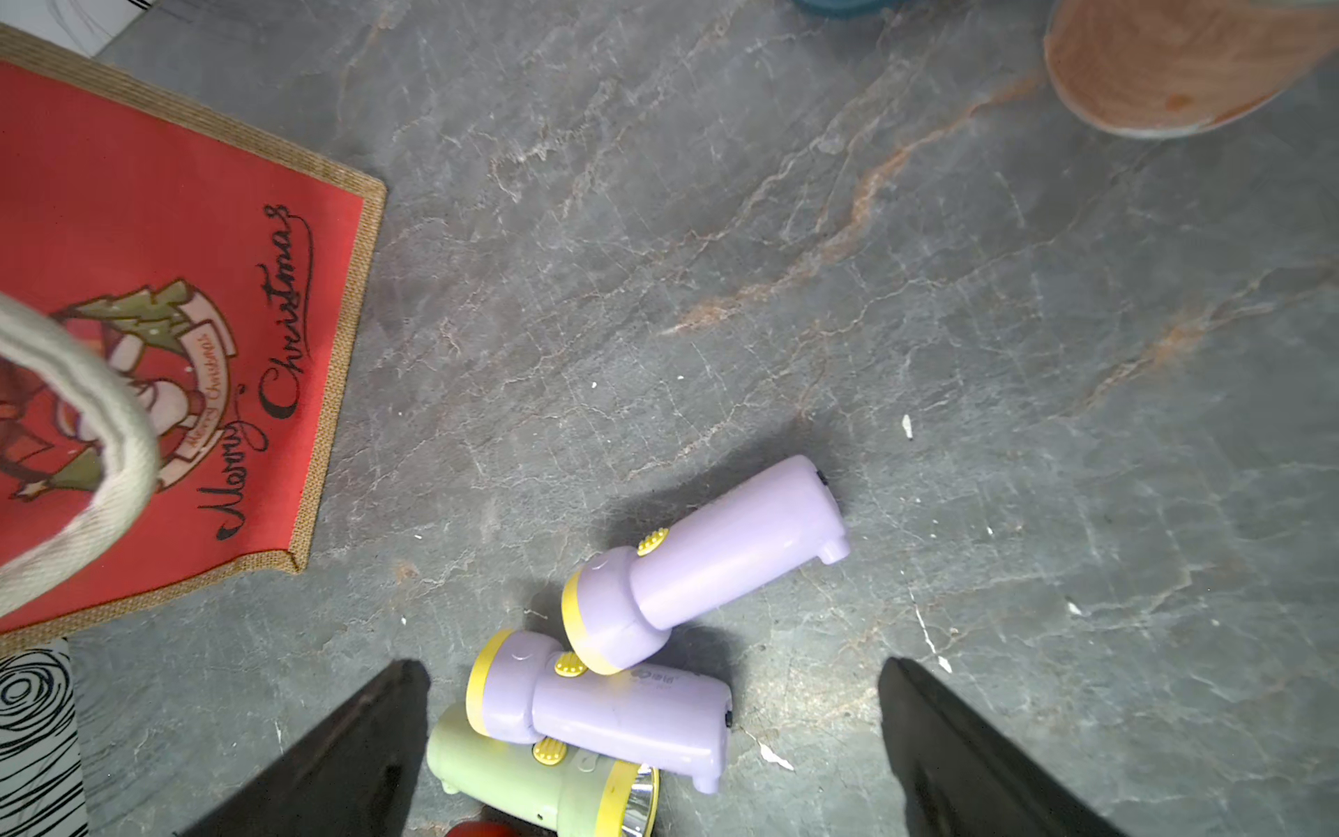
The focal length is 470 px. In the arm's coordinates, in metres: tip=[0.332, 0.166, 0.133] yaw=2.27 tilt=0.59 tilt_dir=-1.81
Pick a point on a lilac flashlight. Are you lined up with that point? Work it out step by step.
Lilac flashlight: at (760, 530)
Where the gripper would land: (744, 560)
Gap right in the image ≈ 0.005 m
Gap up in the image ≈ 0.011 m
Image right, in the arm's axes = (cos(yaw), sin(yaw)) = (cos(2.27), sin(2.27)) = (-0.644, 0.765)
Image up, in the arm's axes = (-sin(yaw), cos(yaw)) = (-0.765, -0.644)
Move = gap right × image right + gap up × image up = 0.005 × (-0.644, 0.765) + 0.011 × (-0.765, -0.644) = (-0.012, -0.003) m
New position = tip + move = (0.332, 0.166) + (-0.012, -0.003) = (0.320, 0.163) m
Length of the move = √((-0.012)² + (-0.003)²) = 0.012 m
Lined up (within 0.02 m)? 0.012 < 0.02, so yes
